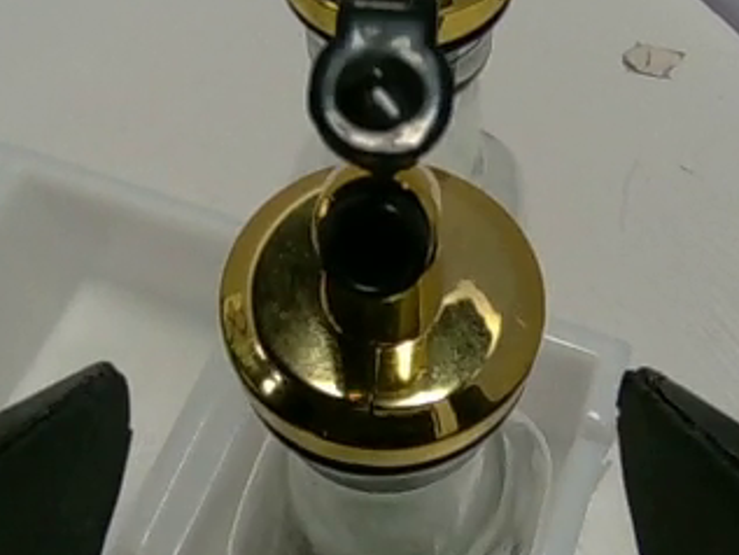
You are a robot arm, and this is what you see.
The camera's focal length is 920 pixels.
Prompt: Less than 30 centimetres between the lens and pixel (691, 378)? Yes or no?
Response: No

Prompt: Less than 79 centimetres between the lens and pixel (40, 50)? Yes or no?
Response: Yes

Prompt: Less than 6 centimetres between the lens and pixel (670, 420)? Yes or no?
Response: No

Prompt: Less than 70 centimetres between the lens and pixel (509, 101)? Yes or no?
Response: Yes

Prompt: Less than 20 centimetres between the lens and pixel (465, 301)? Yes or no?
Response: Yes

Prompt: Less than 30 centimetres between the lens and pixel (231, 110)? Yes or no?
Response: No

